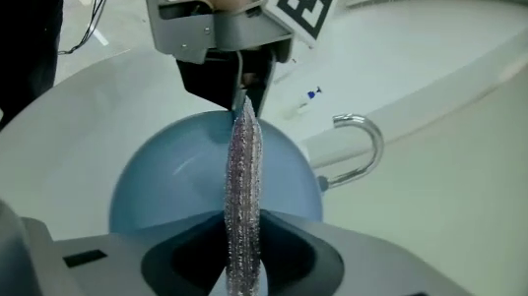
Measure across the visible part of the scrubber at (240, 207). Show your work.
True span ≈ 2.1 cm
Edges: (224, 207), (259, 208)
Span in pixels = √((259 - 224)² + (208 - 207)²) = 35 px
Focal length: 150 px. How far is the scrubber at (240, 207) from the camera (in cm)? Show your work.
Depth = focal length · true span / span in pixels = 150 · 2.1 / 35 = 9.0 cm
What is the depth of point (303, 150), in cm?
41.9
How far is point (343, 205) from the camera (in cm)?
41.6
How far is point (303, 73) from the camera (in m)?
1.097
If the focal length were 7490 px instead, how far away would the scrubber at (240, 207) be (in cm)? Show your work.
Depth = focal length · true span / span in pixels = 7490 · 2.1 / 35 = 449.4 cm
